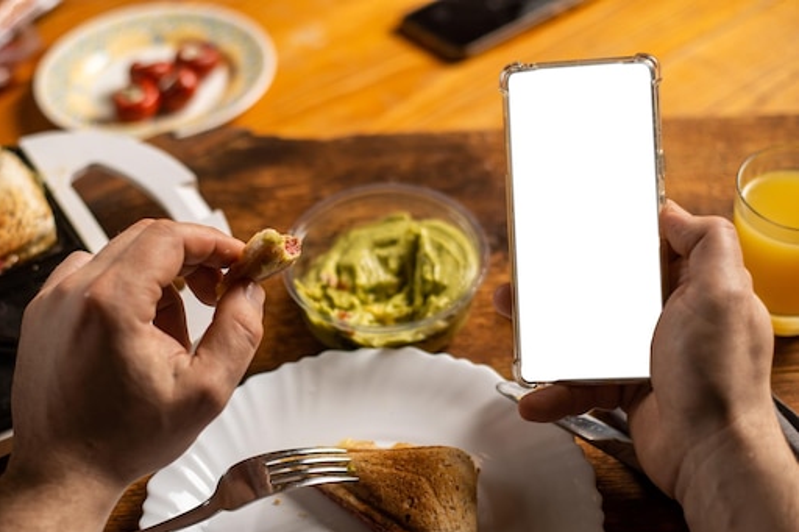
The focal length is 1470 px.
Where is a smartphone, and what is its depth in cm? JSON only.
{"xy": [582, 217], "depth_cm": 73.3}
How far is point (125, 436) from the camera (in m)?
0.643
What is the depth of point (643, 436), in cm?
71.9
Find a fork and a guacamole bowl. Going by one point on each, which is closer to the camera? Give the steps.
Fork: at (250, 489), depth ≈ 73.3 cm
Guacamole bowl: at (387, 267), depth ≈ 86.7 cm
Compare the depths: 73.3 < 86.7
Closer: fork
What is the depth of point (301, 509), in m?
0.755
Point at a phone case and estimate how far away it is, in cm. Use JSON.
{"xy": [581, 308], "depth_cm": 73.1}
